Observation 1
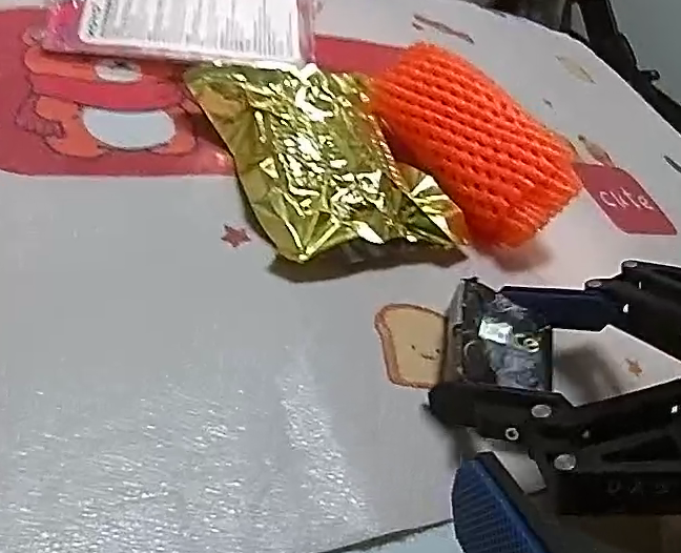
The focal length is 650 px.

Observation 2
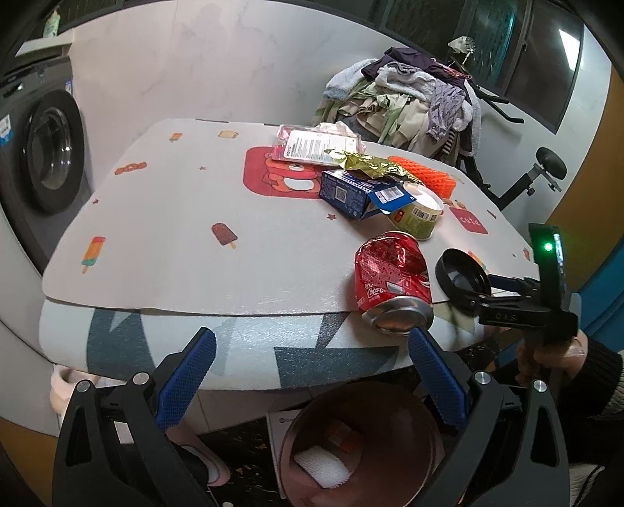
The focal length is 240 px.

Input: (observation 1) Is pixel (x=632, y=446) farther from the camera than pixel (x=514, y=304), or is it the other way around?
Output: pixel (x=514, y=304)
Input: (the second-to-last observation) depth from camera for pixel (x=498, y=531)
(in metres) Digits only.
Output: 0.102
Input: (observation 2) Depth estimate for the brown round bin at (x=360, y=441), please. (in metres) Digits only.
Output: 0.429
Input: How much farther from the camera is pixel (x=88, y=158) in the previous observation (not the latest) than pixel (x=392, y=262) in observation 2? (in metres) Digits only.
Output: 0.041
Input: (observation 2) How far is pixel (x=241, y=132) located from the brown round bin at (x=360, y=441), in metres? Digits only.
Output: 0.757
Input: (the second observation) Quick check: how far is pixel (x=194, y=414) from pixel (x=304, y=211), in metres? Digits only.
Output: 0.587
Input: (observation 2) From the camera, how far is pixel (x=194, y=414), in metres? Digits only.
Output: 0.483
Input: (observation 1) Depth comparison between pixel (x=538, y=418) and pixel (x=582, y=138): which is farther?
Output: pixel (x=582, y=138)
